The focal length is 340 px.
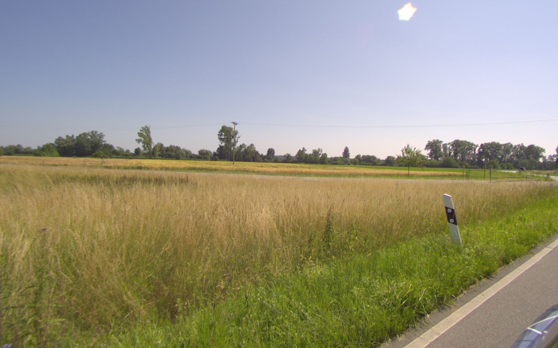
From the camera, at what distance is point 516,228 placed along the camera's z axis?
7.33 m

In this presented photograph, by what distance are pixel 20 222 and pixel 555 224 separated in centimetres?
1064

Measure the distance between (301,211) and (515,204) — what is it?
11.1 m

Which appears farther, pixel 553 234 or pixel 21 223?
pixel 553 234

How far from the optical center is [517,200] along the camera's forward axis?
1342cm

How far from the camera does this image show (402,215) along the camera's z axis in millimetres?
7861

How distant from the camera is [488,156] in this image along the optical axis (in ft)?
180

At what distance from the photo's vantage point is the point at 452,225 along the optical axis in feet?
27.5

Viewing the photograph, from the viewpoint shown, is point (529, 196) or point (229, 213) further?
point (529, 196)

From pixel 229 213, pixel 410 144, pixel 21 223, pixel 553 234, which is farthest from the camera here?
pixel 410 144

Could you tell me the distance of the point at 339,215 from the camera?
294 inches

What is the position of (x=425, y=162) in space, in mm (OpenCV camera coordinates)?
(18887, -1432, 43985)

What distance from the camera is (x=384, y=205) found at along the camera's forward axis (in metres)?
7.28

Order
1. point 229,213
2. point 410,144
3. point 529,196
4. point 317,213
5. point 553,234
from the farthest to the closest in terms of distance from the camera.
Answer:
point 410,144 > point 529,196 > point 553,234 > point 317,213 > point 229,213

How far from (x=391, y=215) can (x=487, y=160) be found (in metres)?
56.2

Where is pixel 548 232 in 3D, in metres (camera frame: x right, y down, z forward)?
(5.74, 1.20, 7.37)

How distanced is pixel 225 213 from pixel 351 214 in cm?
266

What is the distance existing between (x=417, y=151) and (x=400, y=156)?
2197 millimetres

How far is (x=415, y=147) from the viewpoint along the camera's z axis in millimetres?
45240

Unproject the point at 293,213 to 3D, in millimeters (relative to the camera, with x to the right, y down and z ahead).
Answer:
(289, 771, 6953)

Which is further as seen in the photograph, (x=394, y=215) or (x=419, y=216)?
(x=419, y=216)

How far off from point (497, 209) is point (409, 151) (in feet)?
113

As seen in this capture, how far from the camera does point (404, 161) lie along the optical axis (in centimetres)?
4515
